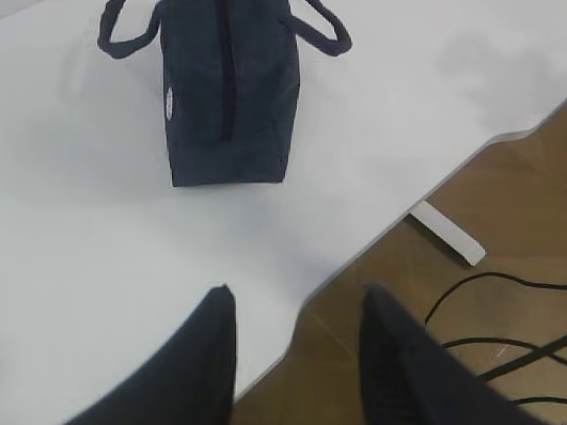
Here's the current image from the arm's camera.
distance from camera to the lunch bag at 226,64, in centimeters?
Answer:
approximately 44.3 cm
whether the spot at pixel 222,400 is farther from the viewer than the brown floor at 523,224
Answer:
no
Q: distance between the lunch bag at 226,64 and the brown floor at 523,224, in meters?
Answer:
approximately 1.174 m
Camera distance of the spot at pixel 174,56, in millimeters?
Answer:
approximately 445 mm
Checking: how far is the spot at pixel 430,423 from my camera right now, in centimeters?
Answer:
approximately 6.9 cm
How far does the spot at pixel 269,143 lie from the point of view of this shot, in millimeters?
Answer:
approximately 519 mm
